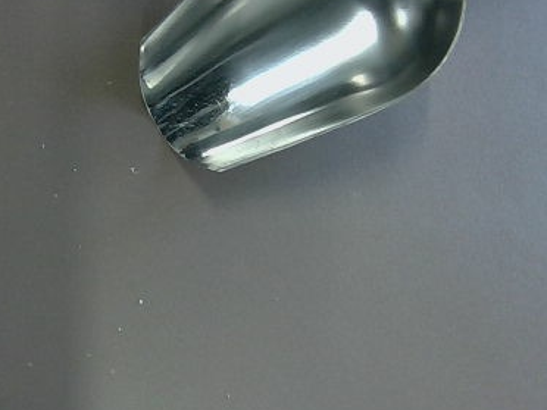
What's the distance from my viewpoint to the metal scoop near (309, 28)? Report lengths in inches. Roughly 12.1 inches.
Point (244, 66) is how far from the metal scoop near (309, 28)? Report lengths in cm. Around 3.3 centimetres, point to point.
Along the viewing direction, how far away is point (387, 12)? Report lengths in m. About 0.309 metres from the camera.
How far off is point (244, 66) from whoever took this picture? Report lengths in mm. Looks like 307 millimetres.
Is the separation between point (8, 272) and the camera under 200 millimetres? No.
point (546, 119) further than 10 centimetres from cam Yes.
